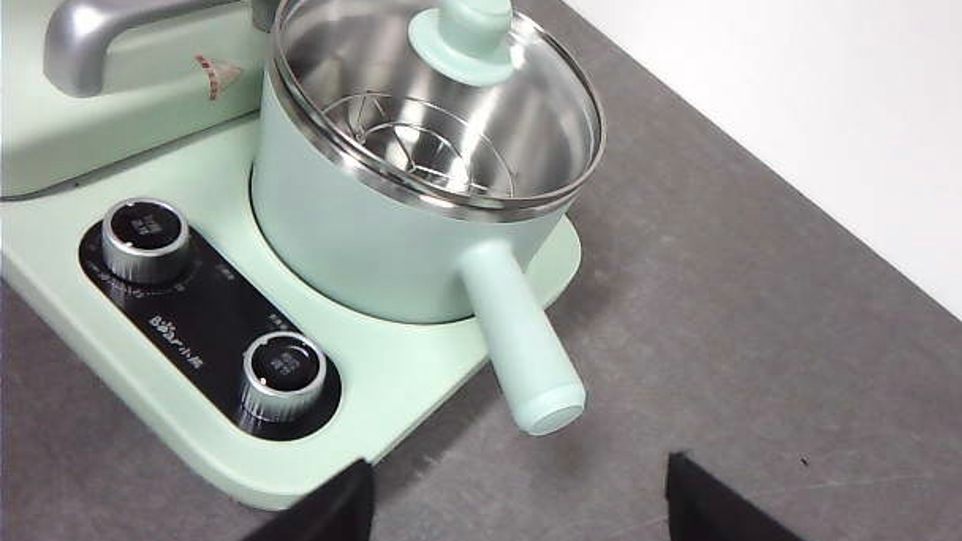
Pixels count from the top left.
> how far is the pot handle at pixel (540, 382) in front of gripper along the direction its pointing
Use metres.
0.150 metres
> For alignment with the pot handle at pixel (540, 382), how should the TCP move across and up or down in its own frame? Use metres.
right by 0.008 metres and down by 0.058 metres
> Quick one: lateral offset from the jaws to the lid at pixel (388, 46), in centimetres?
left by 6.6 centimetres
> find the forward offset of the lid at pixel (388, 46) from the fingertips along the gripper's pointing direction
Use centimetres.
27.9 centimetres
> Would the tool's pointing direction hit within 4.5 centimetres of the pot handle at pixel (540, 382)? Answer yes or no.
no
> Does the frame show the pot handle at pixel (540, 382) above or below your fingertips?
above
